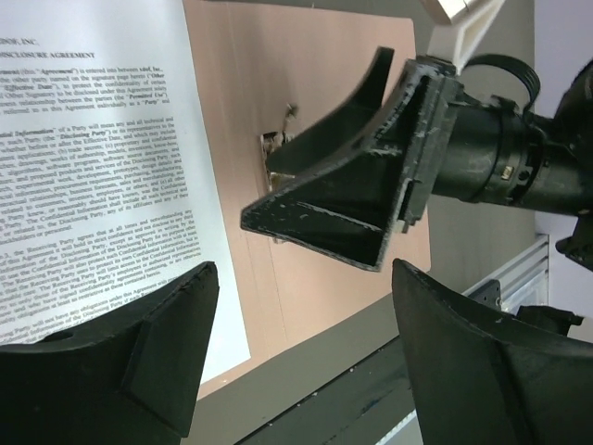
Can you measure the spot at (330,176) to the spot at (505,107) in centimetres? Just the number.
=> 11.4
Need to know if the spot at (505,107) is further from the camera than the spot at (507,397). Yes or no?
=> yes
From the camera, how far is the spot at (330,176) in centimetres? Just the number.
=> 18.1
